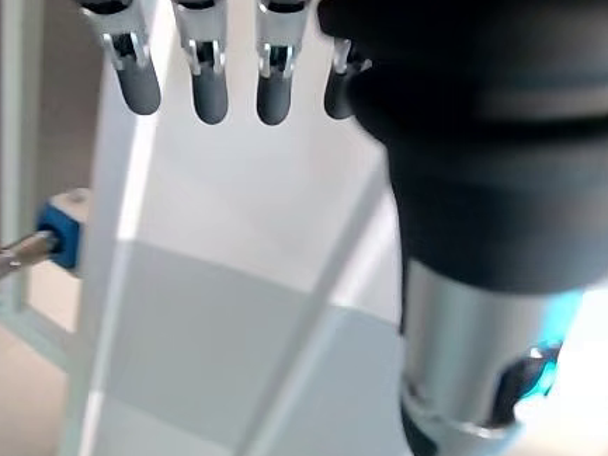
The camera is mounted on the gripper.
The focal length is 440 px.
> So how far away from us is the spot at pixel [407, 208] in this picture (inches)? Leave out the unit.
2.7
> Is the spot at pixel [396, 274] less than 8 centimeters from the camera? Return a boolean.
False
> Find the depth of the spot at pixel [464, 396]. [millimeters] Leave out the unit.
80
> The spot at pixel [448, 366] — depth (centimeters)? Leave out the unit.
7.8
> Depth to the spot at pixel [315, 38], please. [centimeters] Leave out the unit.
17.0
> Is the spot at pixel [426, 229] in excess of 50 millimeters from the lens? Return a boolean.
True
